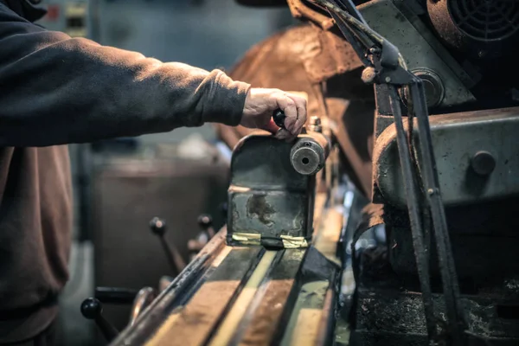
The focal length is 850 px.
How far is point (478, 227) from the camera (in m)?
1.092
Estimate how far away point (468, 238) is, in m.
1.098
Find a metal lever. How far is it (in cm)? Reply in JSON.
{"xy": [168, 248], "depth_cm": 156.5}
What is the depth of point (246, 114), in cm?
110.2
